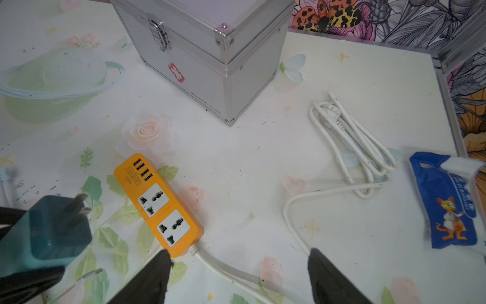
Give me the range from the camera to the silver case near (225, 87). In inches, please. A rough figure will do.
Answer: Estimated at 10 in.
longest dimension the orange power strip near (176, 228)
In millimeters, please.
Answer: I'd put the orange power strip near (176, 228) at 154 mm.
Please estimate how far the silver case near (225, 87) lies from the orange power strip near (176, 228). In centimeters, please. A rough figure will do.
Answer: About 20 cm.
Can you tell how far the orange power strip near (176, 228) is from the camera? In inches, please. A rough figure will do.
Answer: Somewhere near 9 in.
